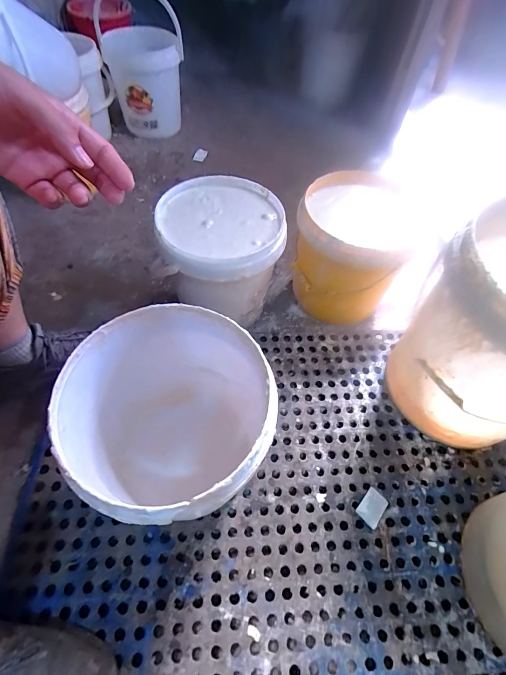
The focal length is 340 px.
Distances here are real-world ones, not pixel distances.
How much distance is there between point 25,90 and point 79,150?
4.5 cm

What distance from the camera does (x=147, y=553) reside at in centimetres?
52.7

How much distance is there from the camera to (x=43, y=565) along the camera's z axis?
1.678 ft

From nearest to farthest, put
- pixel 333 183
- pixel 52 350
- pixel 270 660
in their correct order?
1. pixel 270 660
2. pixel 52 350
3. pixel 333 183

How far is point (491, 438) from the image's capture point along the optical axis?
576 millimetres

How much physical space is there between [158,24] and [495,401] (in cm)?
164.9

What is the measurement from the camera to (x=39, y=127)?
0.249 metres

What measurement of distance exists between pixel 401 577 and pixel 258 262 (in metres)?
0.557

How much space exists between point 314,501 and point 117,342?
1.362 ft

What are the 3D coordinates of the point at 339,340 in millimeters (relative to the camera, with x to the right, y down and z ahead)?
(195, 6, 768)

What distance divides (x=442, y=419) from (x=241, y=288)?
438mm

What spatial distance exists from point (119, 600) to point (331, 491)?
36.2 cm

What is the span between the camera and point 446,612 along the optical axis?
0.504m

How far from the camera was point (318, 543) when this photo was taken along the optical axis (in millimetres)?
551

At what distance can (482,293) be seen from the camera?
424 mm

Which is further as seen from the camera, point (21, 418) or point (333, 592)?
point (21, 418)

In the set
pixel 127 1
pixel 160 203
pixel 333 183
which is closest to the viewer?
pixel 160 203

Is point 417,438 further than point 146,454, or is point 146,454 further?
point 417,438

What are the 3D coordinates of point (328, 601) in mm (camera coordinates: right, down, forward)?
(112, 394, 510)

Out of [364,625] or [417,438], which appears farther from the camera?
[417,438]

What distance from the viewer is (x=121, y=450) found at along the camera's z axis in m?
0.579

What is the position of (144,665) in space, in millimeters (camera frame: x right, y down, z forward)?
(-145, 438, 456)

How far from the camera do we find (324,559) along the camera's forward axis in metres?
0.540
